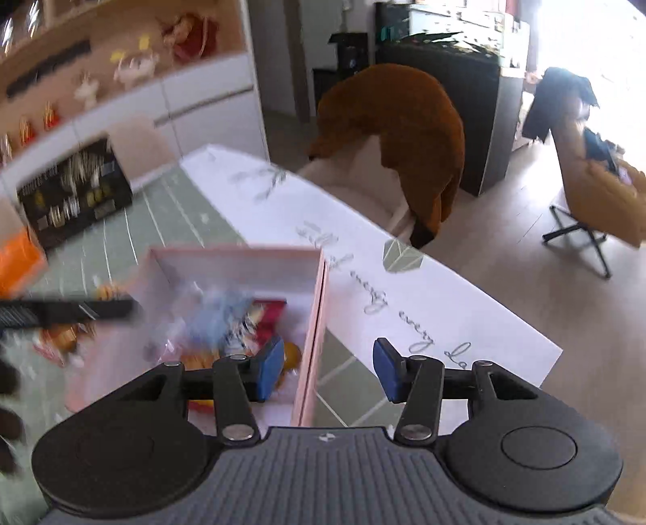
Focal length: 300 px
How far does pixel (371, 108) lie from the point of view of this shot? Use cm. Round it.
82 cm.
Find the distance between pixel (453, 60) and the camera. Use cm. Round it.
136 cm.
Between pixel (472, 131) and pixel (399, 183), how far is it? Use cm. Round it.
119 cm.
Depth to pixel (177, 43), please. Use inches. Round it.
41 in.
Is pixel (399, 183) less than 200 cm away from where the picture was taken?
Yep.
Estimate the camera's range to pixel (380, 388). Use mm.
240 mm.
